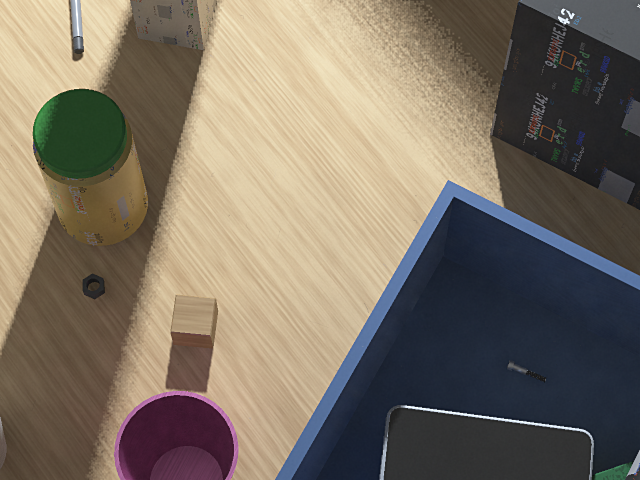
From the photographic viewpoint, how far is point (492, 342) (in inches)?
49.82

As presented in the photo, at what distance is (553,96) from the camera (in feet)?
4.018

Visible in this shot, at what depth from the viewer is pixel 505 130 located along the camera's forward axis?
1312 millimetres

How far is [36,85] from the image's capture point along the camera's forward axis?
1.351 meters

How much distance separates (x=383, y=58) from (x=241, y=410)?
31.6 cm

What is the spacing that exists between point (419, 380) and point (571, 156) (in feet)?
0.692

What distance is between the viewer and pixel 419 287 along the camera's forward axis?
1250 mm

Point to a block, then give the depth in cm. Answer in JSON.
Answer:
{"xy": [194, 321], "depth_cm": 124.4}

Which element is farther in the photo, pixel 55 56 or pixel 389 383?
pixel 55 56

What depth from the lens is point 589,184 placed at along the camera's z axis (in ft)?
4.317

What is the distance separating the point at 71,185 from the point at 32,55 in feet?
0.706

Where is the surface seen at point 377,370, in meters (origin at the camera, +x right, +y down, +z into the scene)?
(0.043, 0.098, 1.254)

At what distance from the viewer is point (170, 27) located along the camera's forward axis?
133.7cm

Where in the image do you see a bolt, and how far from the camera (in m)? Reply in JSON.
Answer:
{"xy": [524, 371], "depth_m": 1.251}

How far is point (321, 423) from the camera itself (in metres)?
1.122

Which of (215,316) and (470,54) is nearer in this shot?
(215,316)

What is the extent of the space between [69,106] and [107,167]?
0.052 m

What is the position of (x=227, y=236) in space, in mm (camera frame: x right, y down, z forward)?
(-72, -3, 1302)
